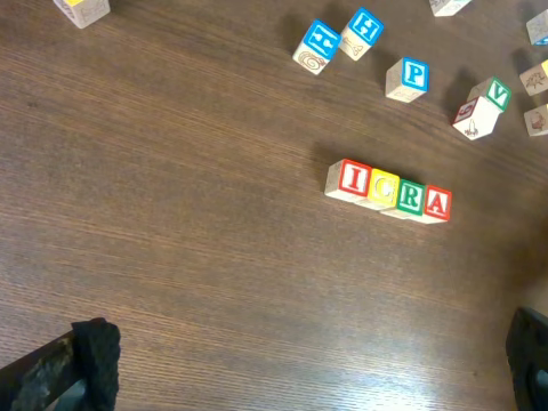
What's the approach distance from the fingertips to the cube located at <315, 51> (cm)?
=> 29.0
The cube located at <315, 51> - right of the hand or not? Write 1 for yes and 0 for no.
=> 1
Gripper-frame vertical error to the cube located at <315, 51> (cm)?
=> up 5.0
